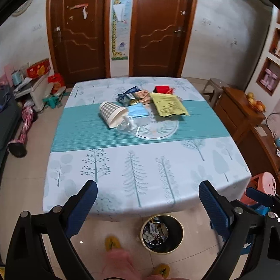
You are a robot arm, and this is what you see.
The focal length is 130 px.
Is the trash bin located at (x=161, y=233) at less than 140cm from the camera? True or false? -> True
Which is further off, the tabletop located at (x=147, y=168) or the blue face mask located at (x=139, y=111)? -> The blue face mask
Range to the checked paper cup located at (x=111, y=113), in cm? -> 41.2cm
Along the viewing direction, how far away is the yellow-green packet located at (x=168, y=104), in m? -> 0.465m
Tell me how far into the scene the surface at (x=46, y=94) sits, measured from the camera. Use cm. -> 146.0cm
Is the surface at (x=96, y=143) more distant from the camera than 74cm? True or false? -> False
